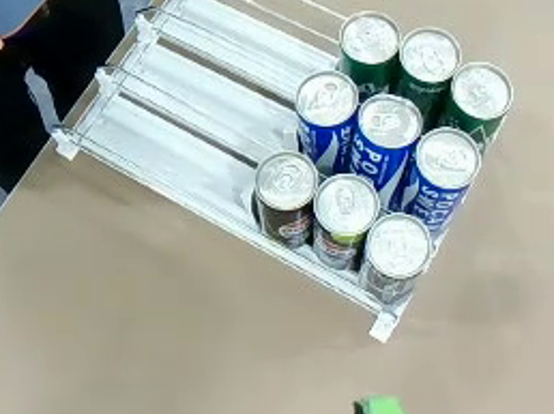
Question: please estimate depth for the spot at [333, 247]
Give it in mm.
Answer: 638 mm.

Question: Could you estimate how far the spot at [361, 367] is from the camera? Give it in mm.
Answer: 692 mm.

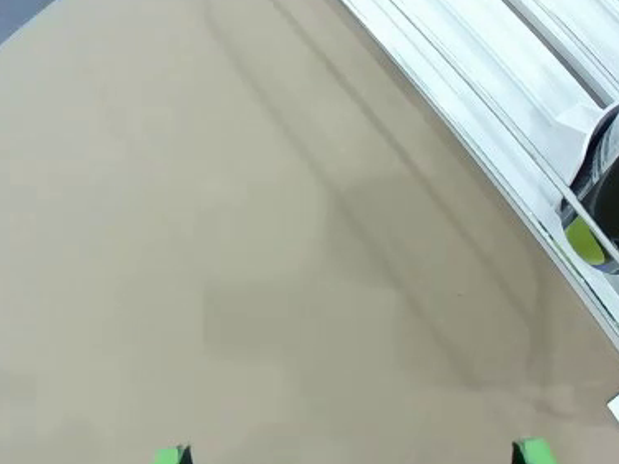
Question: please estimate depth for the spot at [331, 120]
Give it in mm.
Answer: 286 mm.

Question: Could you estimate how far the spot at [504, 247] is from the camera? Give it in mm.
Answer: 256 mm.

